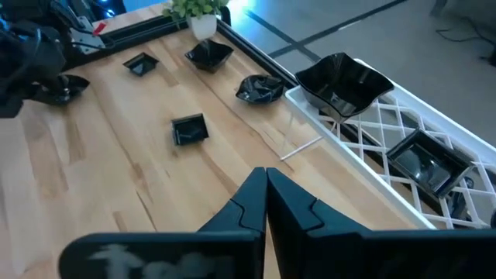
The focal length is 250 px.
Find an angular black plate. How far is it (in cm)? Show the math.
Pixel: (209, 55)
Endpoints: (196, 67), (220, 43)
Size in pixels = √((220 − 196)² + (67 − 43)²) = 34 px
Physical size ≈ 8.0 cm
Depth = focal length × physical size ÷ size in pixels = 250 × 8.0 ÷ 34 = 58.8 cm
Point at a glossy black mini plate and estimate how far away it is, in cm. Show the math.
Pixel: (190, 132)
Endpoints: (173, 133), (205, 126)
Size in pixels = √((205 − 173)² + (133 − 126)²) = 33 px
Physical size ≈ 6.1 cm
Depth = focal length × physical size ÷ size in pixels = 250 × 6.1 ÷ 33 = 46.2 cm
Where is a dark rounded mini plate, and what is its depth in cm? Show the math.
Pixel: (260, 89)
Endpoints: (239, 89), (283, 89)
Size in pixels = 283 − 239 = 44 px
Physical size ≈ 9.0 cm
Depth = focal length × physical size ÷ size in pixels = 250 × 9.0 ÷ 44 = 51.1 cm
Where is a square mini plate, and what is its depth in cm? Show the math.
Pixel: (142, 64)
Endpoints: (131, 71), (152, 57)
Size in pixels = √((152 − 131)² + (71 − 57)²) = 25 px
Physical size ≈ 6.0 cm
Depth = focal length × physical size ÷ size in pixels = 250 × 6.0 ÷ 25 = 60.0 cm
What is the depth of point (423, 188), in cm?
24.7
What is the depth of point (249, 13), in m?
2.515
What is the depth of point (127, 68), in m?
0.597
